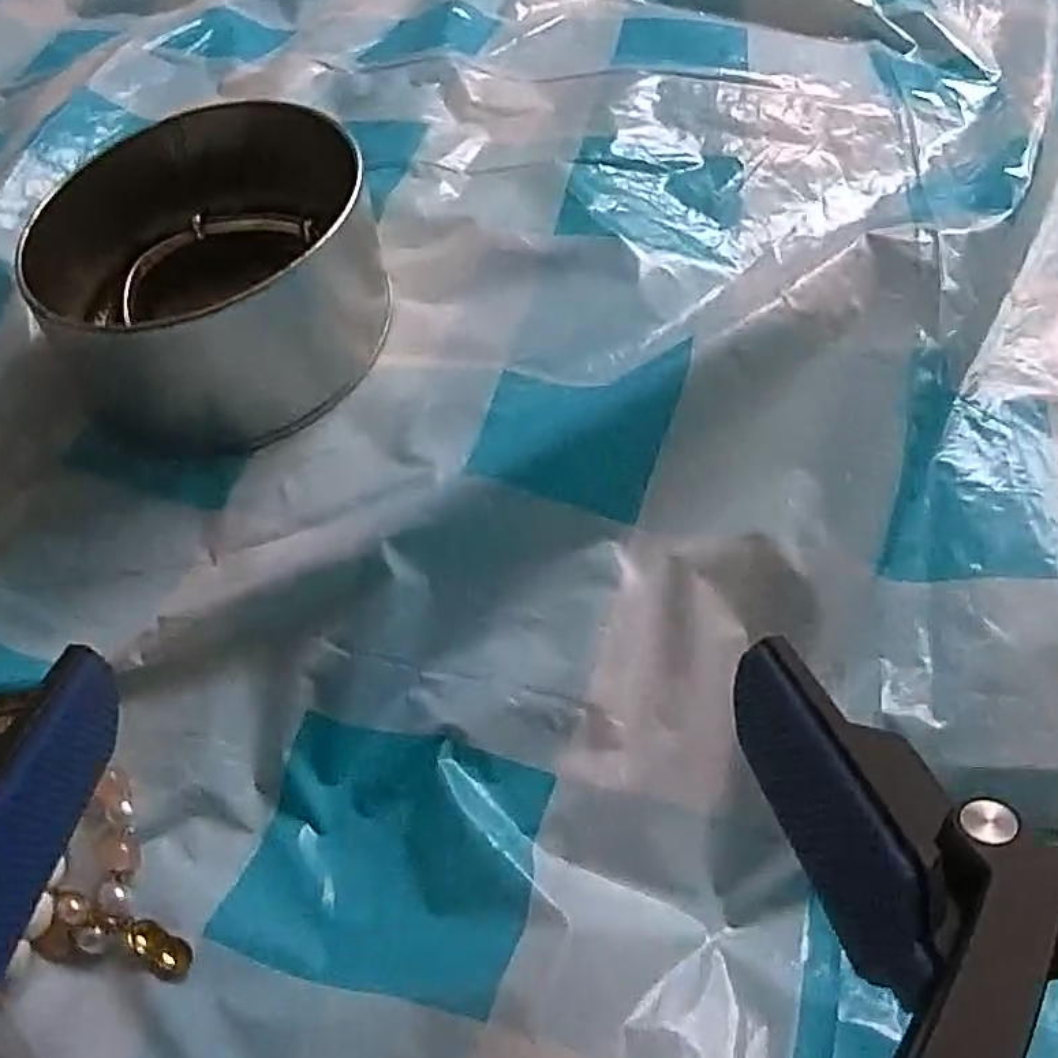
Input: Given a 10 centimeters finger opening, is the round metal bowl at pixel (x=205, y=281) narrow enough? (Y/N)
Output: Y
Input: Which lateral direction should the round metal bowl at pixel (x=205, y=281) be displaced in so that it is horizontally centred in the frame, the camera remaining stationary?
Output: right
